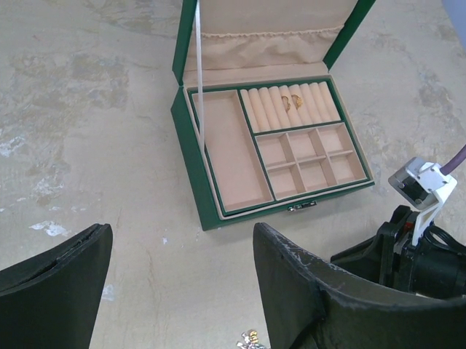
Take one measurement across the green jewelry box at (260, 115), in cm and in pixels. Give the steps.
Real size ≈ 24.1 cm
Opposite edges: (172, 115), (348, 115)
Size in pixels = 348 - 172 = 176 px
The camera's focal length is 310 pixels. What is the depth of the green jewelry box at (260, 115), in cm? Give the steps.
Distance = focal length * real size / size in pixels = 310 * 24.1 / 176 = 42.4 cm
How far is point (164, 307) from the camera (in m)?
0.352
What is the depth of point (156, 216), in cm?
38.0
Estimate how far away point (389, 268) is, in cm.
31.9
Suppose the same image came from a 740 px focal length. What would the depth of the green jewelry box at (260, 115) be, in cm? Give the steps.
Distance = focal length * real size / size in pixels = 740 * 24.1 / 176 = 101.3 cm
